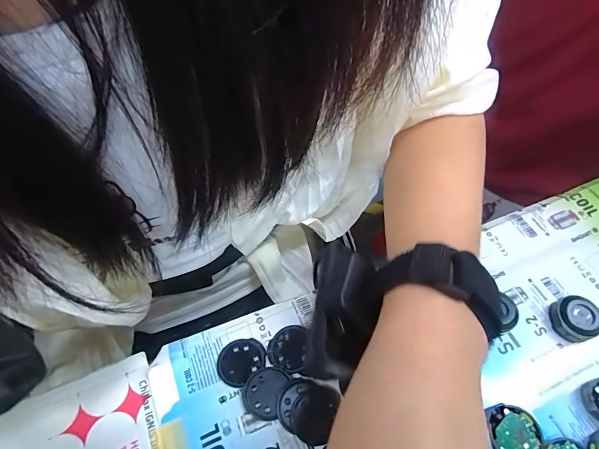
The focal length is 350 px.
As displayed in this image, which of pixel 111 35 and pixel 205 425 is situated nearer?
pixel 111 35

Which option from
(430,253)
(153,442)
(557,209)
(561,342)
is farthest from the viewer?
(557,209)

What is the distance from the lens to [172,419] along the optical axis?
0.202 metres

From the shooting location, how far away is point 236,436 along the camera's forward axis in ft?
0.648

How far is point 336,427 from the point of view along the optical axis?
12.2 cm

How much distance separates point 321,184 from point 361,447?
156mm

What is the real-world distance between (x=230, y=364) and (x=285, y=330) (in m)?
0.040

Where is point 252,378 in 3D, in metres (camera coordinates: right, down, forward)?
(-0.028, 0.094, 0.212)

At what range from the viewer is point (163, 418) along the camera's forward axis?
0.203 metres

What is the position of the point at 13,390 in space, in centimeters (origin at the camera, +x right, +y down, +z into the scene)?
(-12.1, 7.1, 15.2)

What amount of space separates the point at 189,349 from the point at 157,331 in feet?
0.174

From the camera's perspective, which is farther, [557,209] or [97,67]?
[557,209]

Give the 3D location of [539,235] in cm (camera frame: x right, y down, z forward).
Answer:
(19.4, 1.0, 27.7)

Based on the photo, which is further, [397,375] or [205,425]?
[205,425]

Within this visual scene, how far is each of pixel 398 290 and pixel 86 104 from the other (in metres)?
0.135

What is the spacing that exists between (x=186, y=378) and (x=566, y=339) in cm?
24.9

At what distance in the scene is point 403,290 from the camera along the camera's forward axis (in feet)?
0.457

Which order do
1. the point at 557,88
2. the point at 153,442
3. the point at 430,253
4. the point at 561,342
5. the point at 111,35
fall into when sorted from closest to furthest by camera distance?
the point at 111,35 → the point at 430,253 → the point at 153,442 → the point at 561,342 → the point at 557,88

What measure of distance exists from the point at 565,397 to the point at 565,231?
13.4 cm

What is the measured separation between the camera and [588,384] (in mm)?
204

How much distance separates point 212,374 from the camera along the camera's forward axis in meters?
0.219

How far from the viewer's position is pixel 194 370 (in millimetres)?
220

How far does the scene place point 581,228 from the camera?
0.911ft
